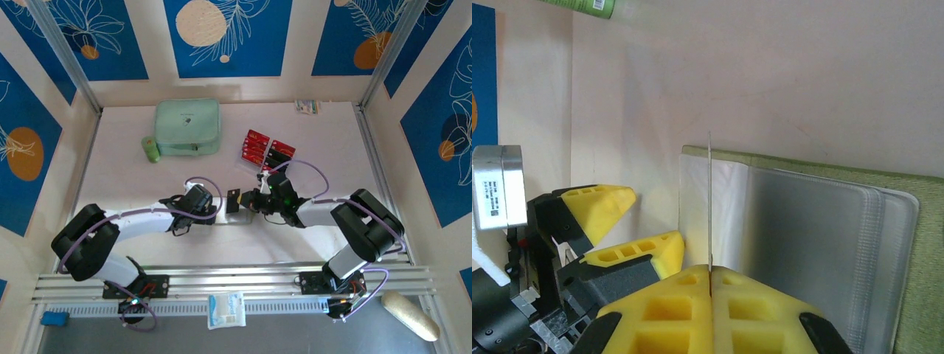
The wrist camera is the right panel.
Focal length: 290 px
estimated depth of the point at (597, 255): 168 mm
the open card holder @ (804, 236) depth: 125 mm
depth at the point at (778, 124): 138 mm
the point at (529, 91) behind the point at (658, 106) (depth): 336 mm
distance from camera to the point at (660, 151): 246 mm
the point at (590, 173) camera depth: 474 mm
